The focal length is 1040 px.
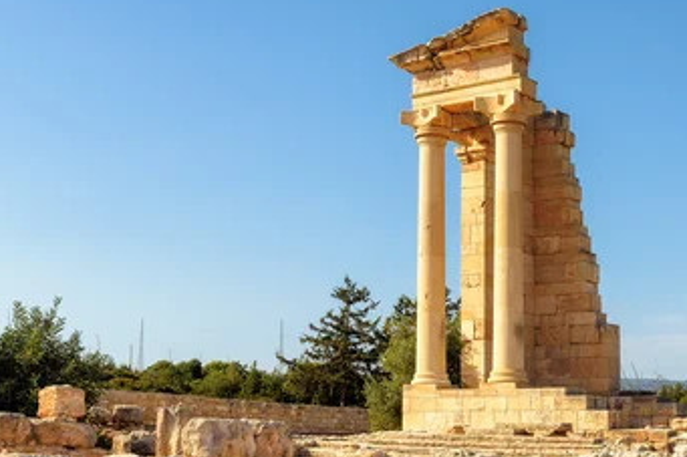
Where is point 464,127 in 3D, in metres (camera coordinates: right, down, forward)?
(2.53, -2.11, 21.76)

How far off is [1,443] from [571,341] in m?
11.0

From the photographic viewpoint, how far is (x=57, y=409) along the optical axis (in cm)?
1758

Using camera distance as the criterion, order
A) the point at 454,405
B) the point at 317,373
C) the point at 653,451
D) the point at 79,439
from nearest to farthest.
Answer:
1. the point at 653,451
2. the point at 79,439
3. the point at 454,405
4. the point at 317,373

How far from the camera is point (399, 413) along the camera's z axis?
25.4 m

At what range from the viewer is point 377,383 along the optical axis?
2828 centimetres

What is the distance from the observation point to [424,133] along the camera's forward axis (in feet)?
69.7

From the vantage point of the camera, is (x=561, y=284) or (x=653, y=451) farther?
(x=561, y=284)

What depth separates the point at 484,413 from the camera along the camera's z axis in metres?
19.1

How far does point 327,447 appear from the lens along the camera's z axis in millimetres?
16233

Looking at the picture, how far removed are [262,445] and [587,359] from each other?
11.3 m

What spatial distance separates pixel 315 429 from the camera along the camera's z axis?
27829 millimetres

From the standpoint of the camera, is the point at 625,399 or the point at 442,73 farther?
the point at 442,73

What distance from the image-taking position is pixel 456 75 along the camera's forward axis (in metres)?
20.9

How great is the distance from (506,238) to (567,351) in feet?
9.02

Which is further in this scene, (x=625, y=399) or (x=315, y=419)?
(x=315, y=419)

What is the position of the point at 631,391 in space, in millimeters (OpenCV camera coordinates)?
(5694, 3224, 20113)

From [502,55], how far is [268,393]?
1880cm

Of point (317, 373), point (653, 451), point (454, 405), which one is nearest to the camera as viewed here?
point (653, 451)

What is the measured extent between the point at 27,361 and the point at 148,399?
4.75m

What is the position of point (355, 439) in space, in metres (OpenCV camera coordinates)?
(0.20, 3.57, 17.50)

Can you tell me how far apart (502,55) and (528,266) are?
4.26m

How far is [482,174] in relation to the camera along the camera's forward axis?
21.6m
